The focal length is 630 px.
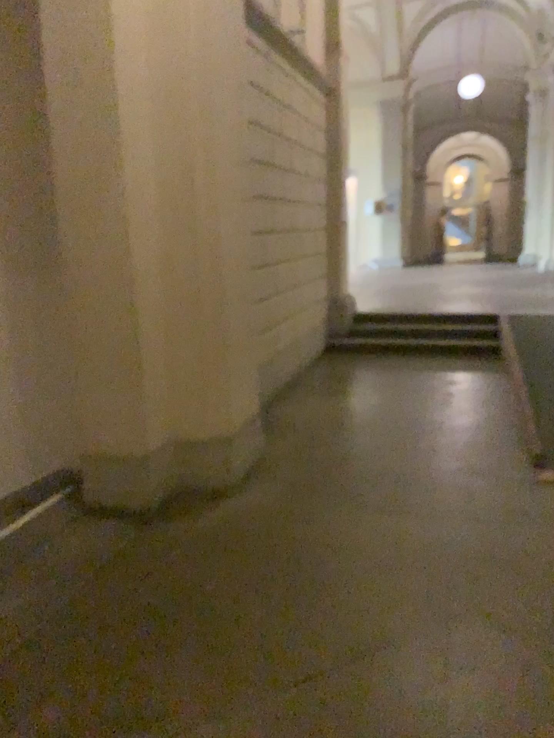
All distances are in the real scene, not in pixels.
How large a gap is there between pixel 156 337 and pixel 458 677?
7.05 ft

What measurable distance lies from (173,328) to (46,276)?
883 mm

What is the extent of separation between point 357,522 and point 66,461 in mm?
1866

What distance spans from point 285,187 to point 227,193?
1.59 m

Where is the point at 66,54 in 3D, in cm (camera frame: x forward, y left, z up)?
(296, 99, 145)

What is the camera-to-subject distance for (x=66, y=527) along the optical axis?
3.23 meters

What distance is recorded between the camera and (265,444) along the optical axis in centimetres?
427

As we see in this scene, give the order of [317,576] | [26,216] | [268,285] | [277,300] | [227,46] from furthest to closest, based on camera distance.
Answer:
[277,300], [268,285], [26,216], [227,46], [317,576]

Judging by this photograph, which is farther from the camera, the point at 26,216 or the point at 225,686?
the point at 26,216

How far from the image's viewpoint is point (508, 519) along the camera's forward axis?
10.5 feet

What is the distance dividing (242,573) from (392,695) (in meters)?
0.90

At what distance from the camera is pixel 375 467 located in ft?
12.9

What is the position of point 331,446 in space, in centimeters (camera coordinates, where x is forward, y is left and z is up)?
(429, -38, -59)

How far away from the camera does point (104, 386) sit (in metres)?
3.27

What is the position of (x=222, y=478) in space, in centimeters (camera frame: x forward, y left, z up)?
(356, 31, -67)

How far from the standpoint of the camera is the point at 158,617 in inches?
96.2

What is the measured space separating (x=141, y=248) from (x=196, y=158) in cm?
55

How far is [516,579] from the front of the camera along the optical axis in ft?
8.72

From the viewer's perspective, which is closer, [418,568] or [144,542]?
[418,568]

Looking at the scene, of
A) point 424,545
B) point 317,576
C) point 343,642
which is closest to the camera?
point 343,642

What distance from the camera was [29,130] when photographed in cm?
349

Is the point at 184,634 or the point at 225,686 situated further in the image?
the point at 184,634

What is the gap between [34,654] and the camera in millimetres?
2250
